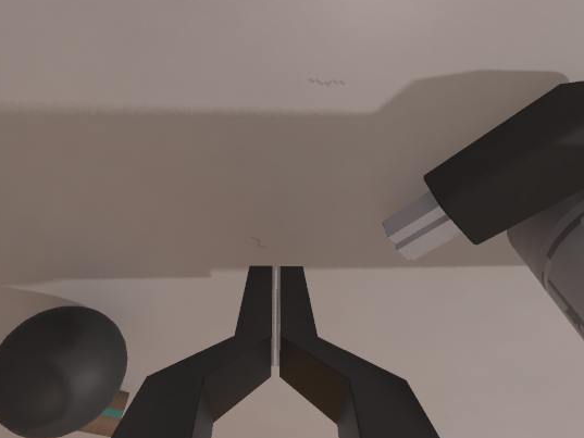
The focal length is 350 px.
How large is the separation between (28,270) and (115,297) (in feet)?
0.096

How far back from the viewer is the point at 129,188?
0.093m

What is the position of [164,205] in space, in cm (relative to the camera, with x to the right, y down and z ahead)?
(-3.6, -0.4, 9.7)

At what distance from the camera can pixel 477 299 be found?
4.87 inches

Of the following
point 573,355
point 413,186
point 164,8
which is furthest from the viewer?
point 573,355

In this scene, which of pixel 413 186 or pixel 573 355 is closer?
pixel 413 186

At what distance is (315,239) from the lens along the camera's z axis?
0.347ft

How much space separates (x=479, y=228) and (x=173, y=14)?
0.269ft

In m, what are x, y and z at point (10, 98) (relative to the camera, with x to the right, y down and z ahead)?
(-0.066, -0.028, 0.077)

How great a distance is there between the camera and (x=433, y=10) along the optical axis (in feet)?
0.226

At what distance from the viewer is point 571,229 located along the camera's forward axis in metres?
0.080

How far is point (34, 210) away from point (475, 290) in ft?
0.462

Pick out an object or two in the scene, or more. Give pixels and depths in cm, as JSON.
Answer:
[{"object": "ball", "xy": [57, 372], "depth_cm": 9.6}, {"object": "plug", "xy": [516, 169], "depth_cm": 7.5}]

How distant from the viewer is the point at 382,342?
0.458ft

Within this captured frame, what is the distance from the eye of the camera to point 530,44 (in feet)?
0.241

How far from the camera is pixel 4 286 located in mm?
117
